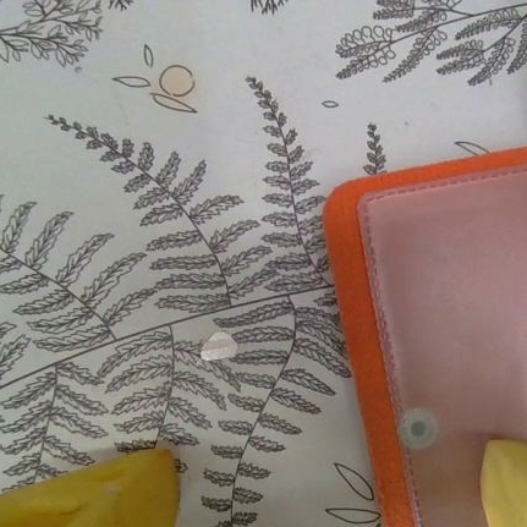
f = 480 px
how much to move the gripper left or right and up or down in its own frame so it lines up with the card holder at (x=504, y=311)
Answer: It's 3.6 centimetres to the right and 2.6 centimetres up in the gripper's frame.
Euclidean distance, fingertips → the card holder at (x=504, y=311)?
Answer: 4.8 centimetres in a straight line.
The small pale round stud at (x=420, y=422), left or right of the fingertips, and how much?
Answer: Probably 1.8 centimetres to the right.
